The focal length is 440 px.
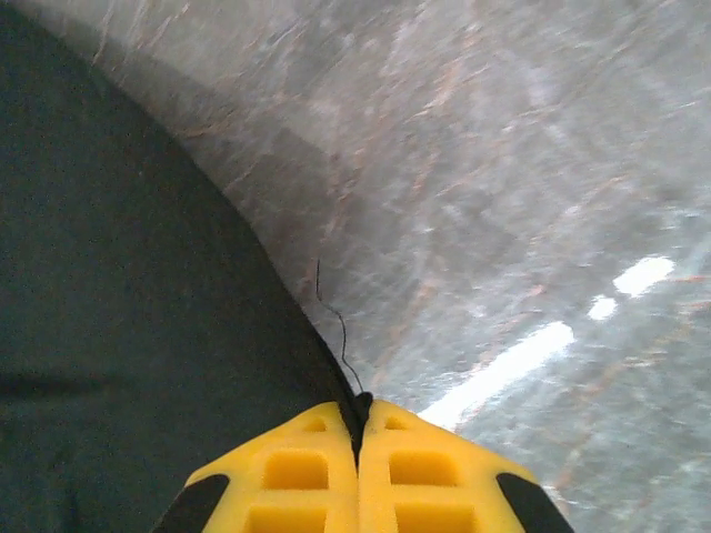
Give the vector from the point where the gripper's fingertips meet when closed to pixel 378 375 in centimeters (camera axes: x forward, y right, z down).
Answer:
(10.7, 0.8, 1.7)

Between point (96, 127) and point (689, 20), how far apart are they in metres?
0.22

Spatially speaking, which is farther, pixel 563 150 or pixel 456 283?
pixel 456 283

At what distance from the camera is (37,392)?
198mm

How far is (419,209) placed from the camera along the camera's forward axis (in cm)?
17.8

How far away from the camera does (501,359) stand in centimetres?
18.8

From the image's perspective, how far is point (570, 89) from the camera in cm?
15.7

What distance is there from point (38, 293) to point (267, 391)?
10.6 centimetres

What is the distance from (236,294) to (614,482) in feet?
0.61

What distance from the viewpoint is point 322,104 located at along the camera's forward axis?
17.3cm

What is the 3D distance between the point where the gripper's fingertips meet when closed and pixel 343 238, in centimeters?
10.4

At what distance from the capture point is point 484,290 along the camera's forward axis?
0.596 ft

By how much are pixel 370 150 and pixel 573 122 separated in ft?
0.25

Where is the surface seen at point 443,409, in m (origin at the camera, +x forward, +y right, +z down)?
(0.199, 0.039, 0.067)

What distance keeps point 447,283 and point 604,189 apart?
7.0cm

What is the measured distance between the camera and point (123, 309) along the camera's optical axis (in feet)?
0.60

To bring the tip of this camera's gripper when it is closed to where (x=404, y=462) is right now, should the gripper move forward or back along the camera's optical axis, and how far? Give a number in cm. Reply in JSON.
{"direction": "back", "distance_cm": 2.3}

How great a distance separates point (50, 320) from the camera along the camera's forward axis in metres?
0.19

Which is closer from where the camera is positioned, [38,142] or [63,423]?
[38,142]

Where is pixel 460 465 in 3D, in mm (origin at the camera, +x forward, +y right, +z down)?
(67, 16, 31)

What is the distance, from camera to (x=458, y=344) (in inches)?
7.48

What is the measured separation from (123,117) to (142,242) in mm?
54

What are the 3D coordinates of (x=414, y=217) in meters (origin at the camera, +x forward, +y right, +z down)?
(0.179, 0.023, -0.019)

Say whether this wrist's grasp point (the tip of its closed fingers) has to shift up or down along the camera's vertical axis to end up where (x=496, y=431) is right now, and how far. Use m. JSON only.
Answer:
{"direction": "down", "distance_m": 0.042}

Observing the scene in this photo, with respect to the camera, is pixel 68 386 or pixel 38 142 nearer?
pixel 38 142
